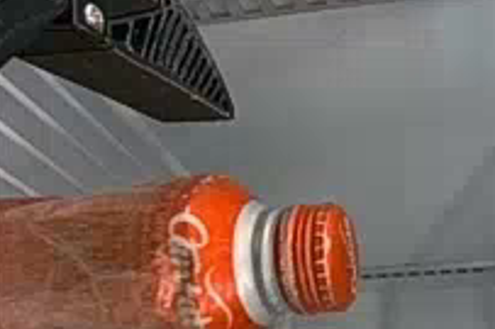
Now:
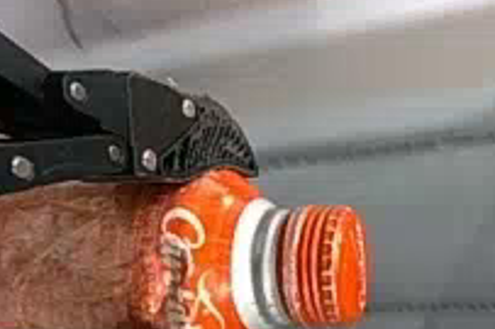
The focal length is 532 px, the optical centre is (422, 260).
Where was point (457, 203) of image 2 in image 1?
[470, 105]
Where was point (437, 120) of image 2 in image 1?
out of view
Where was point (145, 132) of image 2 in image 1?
moved
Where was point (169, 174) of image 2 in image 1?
moved
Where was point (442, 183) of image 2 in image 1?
[457, 68]
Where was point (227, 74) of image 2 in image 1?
out of view
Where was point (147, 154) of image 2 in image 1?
moved
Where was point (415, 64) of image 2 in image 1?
out of view
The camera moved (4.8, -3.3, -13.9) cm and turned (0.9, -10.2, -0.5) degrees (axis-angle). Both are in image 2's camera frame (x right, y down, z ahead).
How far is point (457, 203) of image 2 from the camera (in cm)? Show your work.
Match in image 1: (470, 105)
Lens distortion: small
Corrected for the turn = (470, 105) rotated by (-0.9, 10.2, 0.5) degrees = (569, 110)
Shift in x = 569 - 457 = 112 px
Pixels from centre = 569 - 422 = 147 px
Depth = (focal length * move right - pixels from centre * move ahead) / shift = (532 * 4.8 - 147 * (-13.9)) / 112 = (2553.6 - (-2043.3)) / 112 = 4596.9 / 112 = 41.0 cm
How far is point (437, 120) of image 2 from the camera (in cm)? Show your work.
Match in image 1: out of view, so can't triangulate
Depth by eye ~ 32.7 cm
